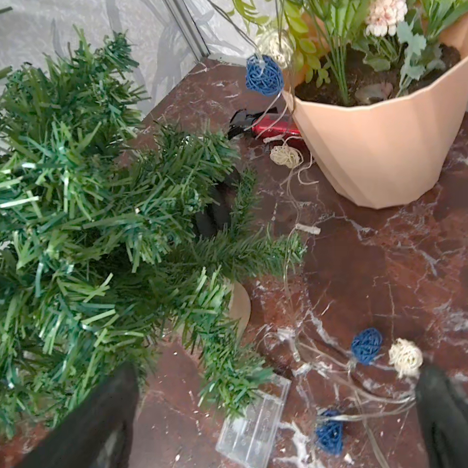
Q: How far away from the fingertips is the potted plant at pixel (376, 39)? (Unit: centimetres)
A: ~32.3 centimetres
